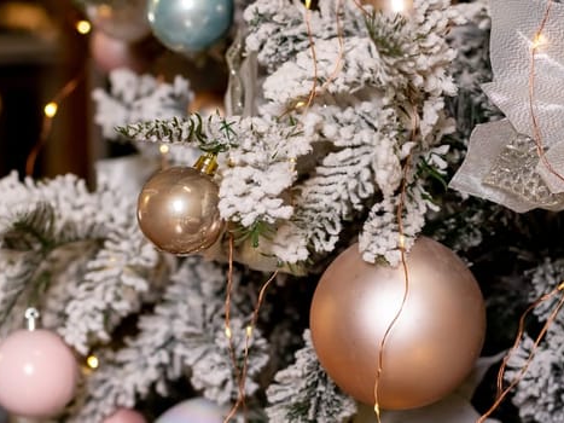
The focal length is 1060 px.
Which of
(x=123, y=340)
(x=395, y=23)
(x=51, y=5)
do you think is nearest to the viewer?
(x=395, y=23)

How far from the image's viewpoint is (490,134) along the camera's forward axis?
0.48 metres

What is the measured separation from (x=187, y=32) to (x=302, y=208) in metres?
0.16

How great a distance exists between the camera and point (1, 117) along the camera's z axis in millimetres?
1282

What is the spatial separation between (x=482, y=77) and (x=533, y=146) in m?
0.08

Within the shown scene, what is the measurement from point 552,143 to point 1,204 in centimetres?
32

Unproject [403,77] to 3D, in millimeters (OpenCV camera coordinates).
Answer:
(54, -59, 466)

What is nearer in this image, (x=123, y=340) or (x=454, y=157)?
(x=454, y=157)

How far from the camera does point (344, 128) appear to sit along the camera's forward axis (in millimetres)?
477

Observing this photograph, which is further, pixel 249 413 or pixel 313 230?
pixel 249 413

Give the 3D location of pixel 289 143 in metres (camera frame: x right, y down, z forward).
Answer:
(0.00, -0.03, 0.47)

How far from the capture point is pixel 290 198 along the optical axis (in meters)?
0.50

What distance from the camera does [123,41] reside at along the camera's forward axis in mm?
732

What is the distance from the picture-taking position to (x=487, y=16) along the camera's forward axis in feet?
1.80

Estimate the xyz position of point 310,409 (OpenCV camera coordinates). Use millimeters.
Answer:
(14, 97, 521)

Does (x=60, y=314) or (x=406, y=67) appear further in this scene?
(x=60, y=314)

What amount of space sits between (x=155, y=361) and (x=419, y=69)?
252 mm

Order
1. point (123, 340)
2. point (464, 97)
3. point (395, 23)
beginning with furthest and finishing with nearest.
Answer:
1. point (123, 340)
2. point (464, 97)
3. point (395, 23)

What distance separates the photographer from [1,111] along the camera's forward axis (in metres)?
1.28

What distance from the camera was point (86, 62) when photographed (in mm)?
1093

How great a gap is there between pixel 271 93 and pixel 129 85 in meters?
0.23

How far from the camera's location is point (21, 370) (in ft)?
2.01

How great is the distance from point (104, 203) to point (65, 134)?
0.56 metres
